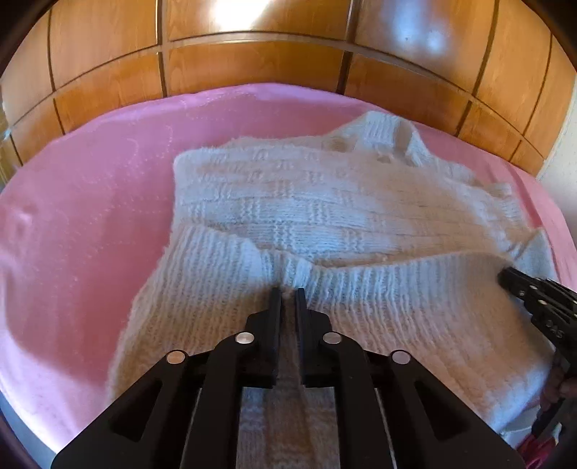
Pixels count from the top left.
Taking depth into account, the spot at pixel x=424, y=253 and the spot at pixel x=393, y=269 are 4 centimeters apart.
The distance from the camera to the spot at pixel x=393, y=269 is 13 centimeters.
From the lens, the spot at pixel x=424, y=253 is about 14 centimeters away.
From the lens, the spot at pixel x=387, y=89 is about 39 centimeters away.
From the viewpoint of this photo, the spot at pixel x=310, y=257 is 13 centimeters away.
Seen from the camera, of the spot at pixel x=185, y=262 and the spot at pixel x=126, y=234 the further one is the spot at pixel x=126, y=234.
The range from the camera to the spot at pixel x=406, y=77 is 35 centimeters.
